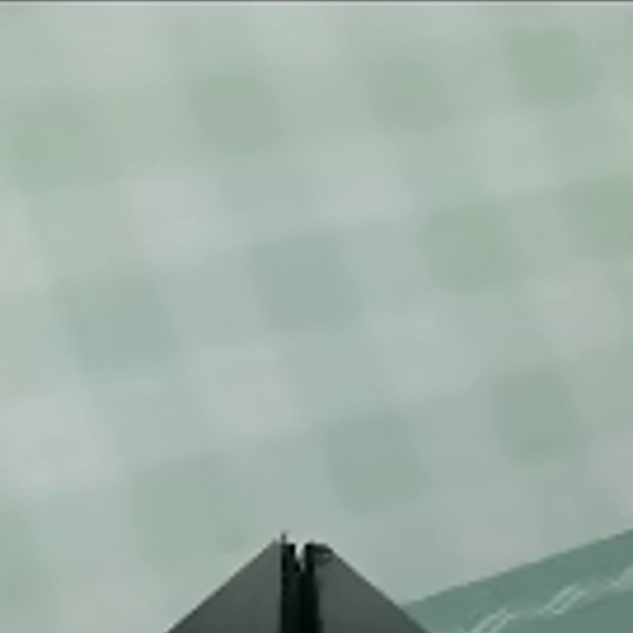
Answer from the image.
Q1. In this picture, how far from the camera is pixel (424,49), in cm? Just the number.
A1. 51.0

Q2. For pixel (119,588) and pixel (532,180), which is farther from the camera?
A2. pixel (532,180)

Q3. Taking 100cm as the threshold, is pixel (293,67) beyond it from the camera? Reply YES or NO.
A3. NO.

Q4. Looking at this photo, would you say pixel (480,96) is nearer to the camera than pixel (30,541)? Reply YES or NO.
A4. NO.

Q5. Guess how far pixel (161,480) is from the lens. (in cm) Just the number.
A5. 41.5

